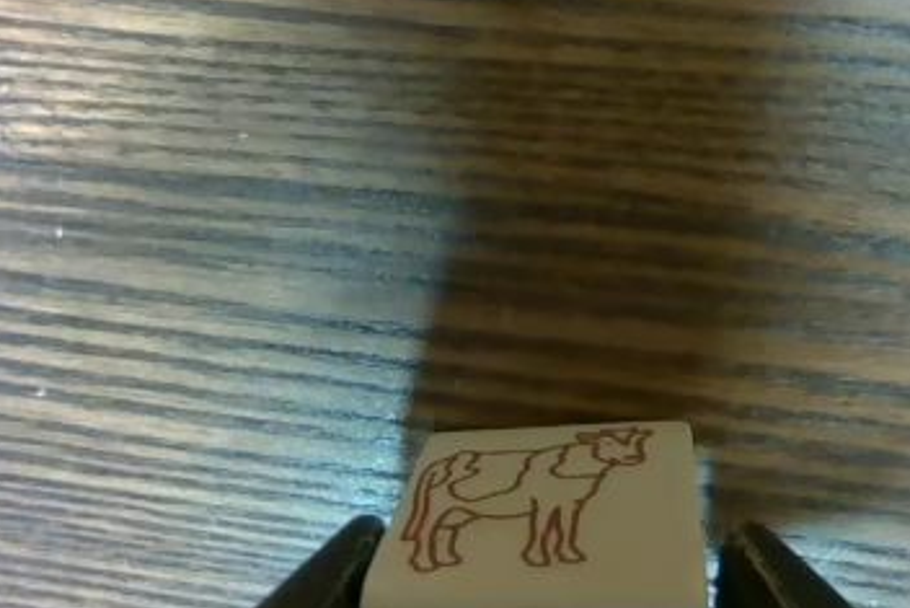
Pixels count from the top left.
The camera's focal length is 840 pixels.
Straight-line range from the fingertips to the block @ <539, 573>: 2.0 cm.
